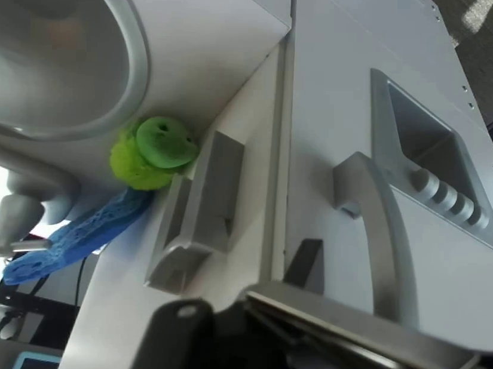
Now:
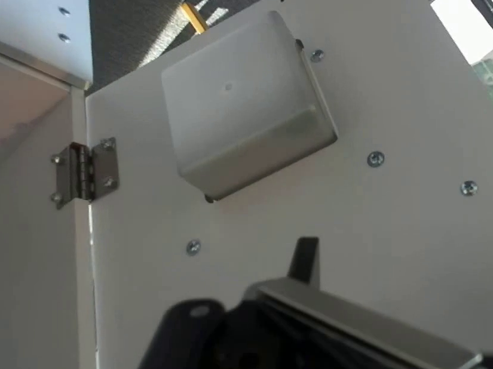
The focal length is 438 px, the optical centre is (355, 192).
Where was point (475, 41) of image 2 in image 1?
out of view
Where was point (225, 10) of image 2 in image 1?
hidden
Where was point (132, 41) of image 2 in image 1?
hidden
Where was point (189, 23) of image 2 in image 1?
hidden
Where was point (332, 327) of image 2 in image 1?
on the gripper
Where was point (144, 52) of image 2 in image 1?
hidden
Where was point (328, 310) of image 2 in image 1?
on the gripper
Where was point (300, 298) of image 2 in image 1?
on the gripper
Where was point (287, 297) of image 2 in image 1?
on the gripper
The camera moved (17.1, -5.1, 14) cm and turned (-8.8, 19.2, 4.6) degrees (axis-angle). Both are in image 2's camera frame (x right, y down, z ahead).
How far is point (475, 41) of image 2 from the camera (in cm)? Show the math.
Same point in image 1: out of view, so can't triangulate
Depth by eye ≈ 155.6 cm
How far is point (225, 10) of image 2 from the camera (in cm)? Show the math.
Same point in image 1: hidden, so can't triangulate
Depth by eye ≈ 148.3 cm
